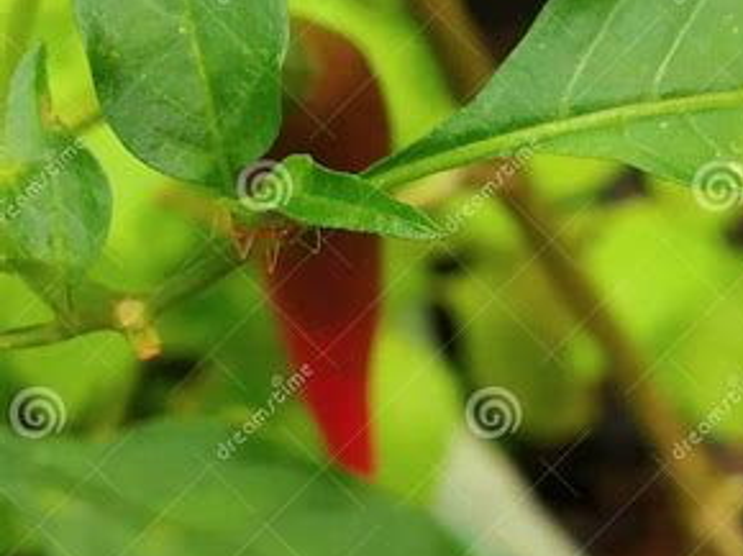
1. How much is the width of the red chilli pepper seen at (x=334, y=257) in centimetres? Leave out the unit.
1.3
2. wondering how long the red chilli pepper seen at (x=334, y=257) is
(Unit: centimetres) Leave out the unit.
5.0
